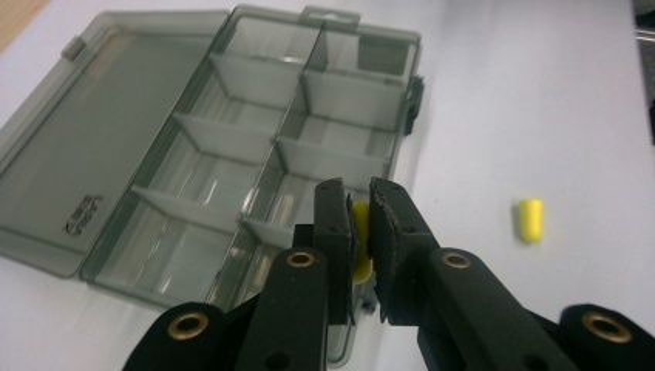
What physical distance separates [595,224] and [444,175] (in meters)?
0.092

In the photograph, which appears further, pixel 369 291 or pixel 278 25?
pixel 278 25

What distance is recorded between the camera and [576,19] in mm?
271

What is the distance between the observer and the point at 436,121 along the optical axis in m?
0.235

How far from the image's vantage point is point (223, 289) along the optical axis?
16.3cm

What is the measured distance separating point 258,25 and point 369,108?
10.2 centimetres

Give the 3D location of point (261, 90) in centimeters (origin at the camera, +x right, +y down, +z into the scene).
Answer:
(-4.5, -6.5, 22.9)

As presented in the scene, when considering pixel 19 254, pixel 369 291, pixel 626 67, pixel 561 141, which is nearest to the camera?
pixel 369 291

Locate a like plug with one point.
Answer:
[359,238]

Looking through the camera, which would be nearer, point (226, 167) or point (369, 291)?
point (369, 291)

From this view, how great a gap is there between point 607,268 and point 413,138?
0.442 ft

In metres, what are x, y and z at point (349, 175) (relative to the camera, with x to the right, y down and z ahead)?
(0.013, -0.006, 0.198)

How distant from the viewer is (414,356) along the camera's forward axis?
17.5 centimetres

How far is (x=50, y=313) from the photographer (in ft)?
0.625

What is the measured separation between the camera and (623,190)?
0.208 m

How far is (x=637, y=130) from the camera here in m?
0.226

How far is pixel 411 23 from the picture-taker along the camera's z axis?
0.911 ft

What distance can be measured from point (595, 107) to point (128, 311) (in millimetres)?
331
